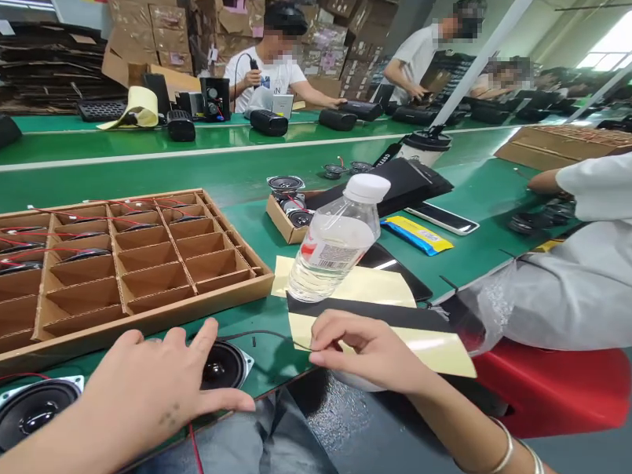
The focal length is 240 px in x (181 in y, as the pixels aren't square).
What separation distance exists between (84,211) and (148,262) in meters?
0.155

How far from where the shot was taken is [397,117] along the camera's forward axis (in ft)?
6.024

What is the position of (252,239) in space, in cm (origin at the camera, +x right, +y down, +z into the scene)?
(-11.8, 0.5, 43.6)

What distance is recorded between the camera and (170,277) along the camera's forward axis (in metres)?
0.282

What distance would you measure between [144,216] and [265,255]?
0.216m

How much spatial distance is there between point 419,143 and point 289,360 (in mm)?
587

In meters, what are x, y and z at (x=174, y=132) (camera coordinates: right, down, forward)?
(-0.506, -0.508, 0.793)

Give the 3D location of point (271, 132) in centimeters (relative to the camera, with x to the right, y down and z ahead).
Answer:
(-19.1, -59.7, 103.7)

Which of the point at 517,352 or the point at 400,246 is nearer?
the point at 400,246

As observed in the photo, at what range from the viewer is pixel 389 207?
43.3 cm

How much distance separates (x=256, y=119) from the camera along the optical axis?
3.579 ft

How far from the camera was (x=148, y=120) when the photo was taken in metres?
0.895

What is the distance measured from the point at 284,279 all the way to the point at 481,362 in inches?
23.59

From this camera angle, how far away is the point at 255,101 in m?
1.277

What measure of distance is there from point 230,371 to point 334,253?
183mm

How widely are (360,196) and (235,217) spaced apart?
0.321 metres

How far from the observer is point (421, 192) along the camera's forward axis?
1.379 feet

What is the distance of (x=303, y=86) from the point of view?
1612 mm

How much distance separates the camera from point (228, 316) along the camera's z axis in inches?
11.62
